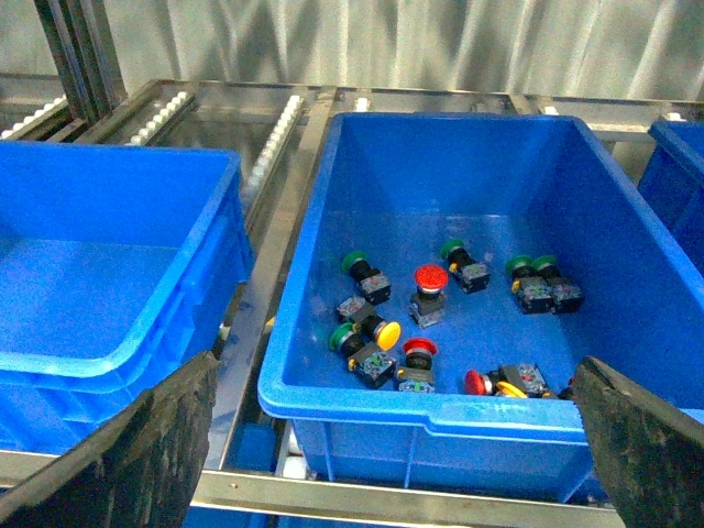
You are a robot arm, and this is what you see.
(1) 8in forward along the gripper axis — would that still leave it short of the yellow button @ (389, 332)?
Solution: Yes.
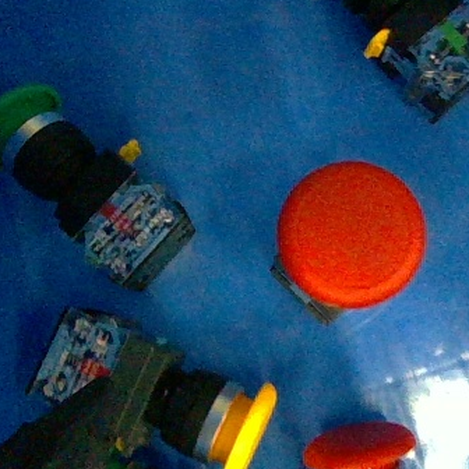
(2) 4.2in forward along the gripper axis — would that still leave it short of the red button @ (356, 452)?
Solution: No.
